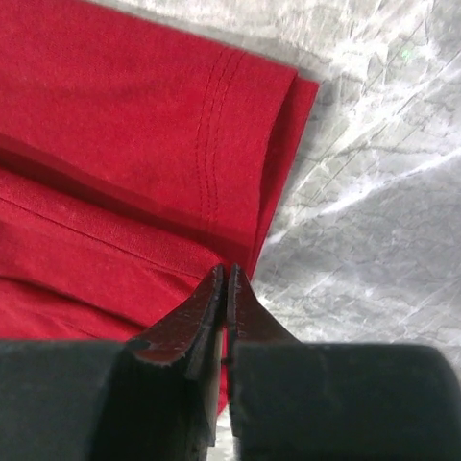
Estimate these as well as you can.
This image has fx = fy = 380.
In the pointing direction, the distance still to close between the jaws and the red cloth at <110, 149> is 0.04 metres.
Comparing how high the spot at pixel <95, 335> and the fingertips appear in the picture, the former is lower.
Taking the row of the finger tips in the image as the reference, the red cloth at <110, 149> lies above it.
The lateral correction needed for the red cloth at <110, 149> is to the left.
